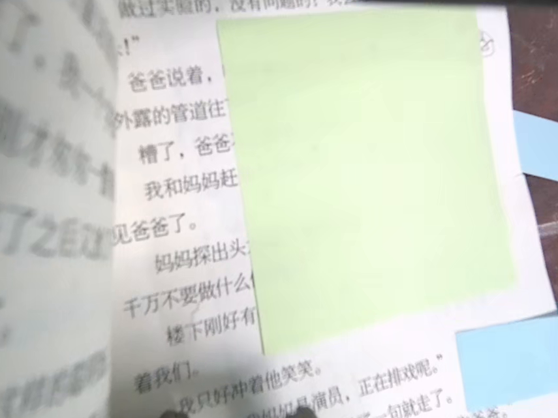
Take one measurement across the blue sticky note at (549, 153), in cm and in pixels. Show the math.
Real size ≈ 2.1 cm
Opposite edges: (543, 177), (557, 123)
Size in pixels = sqrt((557 - 543)^2 + (177 - 123)^2) = 56 px
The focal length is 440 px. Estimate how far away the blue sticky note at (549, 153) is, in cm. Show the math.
Depth = focal length * real size / size in pixels = 440 * 2.1 / 56 = 16.5 cm
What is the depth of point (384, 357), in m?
0.129
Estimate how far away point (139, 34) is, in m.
0.113
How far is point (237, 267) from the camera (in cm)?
11.8
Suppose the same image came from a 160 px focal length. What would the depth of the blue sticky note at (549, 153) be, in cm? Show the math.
Depth = focal length * real size / size in pixels = 160 * 2.1 / 56 = 6.0 cm
